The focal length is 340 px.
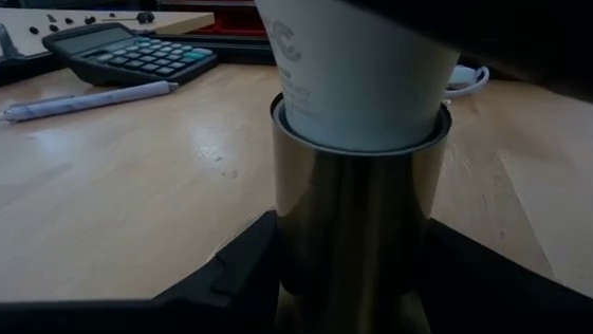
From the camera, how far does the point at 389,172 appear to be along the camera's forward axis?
0.224 feet

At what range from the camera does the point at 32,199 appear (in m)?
0.19

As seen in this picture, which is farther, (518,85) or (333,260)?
(518,85)

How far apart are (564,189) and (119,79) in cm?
37.9

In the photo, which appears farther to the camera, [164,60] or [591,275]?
[164,60]

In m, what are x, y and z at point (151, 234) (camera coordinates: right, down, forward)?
(-0.067, 0.031, 0.161)

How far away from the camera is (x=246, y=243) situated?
8.1 centimetres

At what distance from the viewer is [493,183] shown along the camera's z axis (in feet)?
0.61

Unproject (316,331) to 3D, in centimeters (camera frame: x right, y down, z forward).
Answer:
(0.6, 4.8, 9.8)

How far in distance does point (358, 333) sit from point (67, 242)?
5.39 inches

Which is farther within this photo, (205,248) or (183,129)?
(183,129)

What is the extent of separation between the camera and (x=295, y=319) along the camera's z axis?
10.3 cm

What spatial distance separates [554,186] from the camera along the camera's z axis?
18.1 centimetres

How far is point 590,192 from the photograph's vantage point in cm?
17.4

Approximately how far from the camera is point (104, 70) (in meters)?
0.35

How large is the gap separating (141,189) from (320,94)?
0.16 m

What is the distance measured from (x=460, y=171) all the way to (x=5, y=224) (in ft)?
0.79

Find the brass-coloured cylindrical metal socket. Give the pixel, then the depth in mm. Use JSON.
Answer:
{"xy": [356, 244], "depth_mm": 78}
